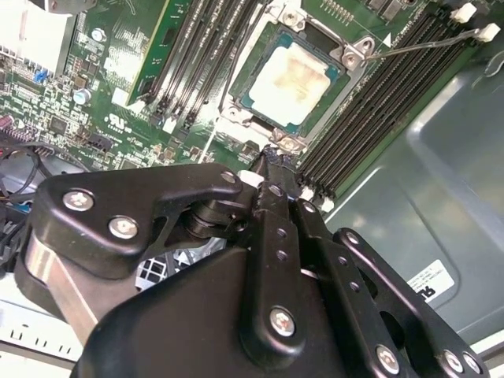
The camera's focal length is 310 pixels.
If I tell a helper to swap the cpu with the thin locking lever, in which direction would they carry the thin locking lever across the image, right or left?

Left.

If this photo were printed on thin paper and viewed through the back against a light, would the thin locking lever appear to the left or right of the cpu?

Left.

